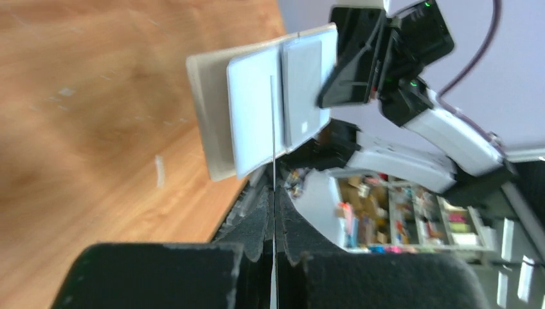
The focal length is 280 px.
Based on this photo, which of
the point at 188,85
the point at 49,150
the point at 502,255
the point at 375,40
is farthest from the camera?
the point at 502,255

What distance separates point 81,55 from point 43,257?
0.511 feet

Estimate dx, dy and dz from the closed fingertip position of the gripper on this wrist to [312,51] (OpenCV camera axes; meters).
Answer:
(0.031, -0.106, 0.084)

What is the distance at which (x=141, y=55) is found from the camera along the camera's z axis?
28.1cm

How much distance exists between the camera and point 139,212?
258 millimetres

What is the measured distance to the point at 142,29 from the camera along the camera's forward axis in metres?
0.28

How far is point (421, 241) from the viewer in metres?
4.15

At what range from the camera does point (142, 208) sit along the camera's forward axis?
0.26m

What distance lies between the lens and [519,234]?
3.98 m

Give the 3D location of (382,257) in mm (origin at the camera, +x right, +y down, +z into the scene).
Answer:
(13, 12, 34)

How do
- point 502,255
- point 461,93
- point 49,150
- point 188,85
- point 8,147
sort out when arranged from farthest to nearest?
point 502,255
point 461,93
point 188,85
point 49,150
point 8,147

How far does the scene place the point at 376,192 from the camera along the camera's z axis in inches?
196.12

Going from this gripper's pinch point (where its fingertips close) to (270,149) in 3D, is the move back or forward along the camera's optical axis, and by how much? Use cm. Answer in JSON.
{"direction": "forward", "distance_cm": 8.5}

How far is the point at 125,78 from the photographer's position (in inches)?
10.27

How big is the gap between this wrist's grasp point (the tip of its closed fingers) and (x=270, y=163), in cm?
37.6

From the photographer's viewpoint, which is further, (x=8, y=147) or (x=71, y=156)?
(x=71, y=156)

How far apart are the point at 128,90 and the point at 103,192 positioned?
9.8cm

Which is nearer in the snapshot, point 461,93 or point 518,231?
point 461,93

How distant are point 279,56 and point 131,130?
0.16 metres

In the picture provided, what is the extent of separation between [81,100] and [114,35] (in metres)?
0.08

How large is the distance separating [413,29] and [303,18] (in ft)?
1.44

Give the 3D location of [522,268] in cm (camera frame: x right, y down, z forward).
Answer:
(337.8, 153.0, 379.7)

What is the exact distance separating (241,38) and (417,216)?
473.2 cm

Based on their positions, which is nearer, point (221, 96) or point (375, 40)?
point (221, 96)

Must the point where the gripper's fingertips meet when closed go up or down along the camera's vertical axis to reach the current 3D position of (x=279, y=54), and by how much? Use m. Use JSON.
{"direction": "up", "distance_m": 0.093}

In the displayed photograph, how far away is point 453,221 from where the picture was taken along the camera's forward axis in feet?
13.83

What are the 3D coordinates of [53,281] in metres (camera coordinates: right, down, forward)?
(-0.156, 0.086, 0.190)
